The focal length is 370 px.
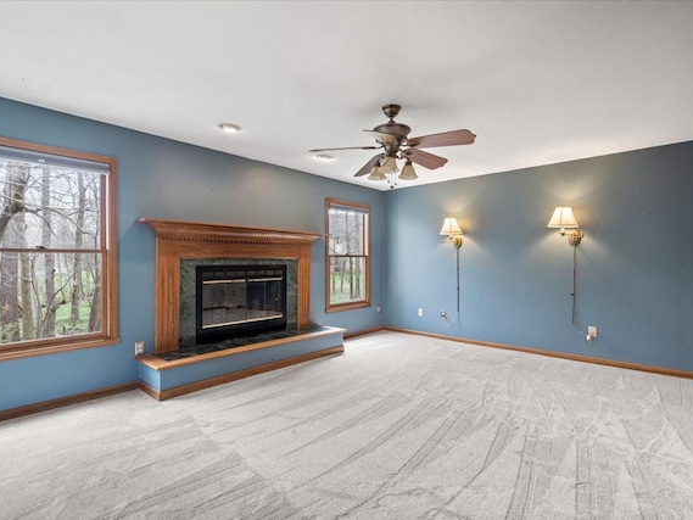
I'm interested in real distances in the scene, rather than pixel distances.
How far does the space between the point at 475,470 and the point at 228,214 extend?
3.54 metres

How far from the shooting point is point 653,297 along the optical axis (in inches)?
156

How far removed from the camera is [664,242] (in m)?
3.89

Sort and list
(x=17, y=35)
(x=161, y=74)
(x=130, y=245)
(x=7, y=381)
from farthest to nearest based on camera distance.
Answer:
(x=130, y=245)
(x=7, y=381)
(x=161, y=74)
(x=17, y=35)

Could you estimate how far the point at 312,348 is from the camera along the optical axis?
15.0 feet

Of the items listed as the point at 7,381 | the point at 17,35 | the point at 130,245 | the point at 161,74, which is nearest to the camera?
the point at 17,35

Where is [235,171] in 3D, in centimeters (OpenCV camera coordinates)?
(-130, -105, 445)

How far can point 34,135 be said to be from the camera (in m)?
3.10

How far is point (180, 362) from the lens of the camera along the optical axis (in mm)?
3428

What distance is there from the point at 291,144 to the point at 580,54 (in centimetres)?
268

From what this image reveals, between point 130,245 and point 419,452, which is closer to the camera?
point 419,452

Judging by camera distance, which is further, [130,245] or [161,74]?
[130,245]

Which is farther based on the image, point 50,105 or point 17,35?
point 50,105

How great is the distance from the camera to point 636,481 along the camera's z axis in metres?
2.05

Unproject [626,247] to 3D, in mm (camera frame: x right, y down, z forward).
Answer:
(3183, -138, 4125)

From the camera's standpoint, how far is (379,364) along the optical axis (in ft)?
14.3

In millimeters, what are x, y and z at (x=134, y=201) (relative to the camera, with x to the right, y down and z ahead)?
(-2022, -559, 3640)

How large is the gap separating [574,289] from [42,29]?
17.4ft

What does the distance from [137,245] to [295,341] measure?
1.92 metres

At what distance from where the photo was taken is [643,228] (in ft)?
13.2

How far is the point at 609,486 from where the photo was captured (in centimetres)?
201

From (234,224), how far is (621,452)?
407cm

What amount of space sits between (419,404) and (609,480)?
1.40m
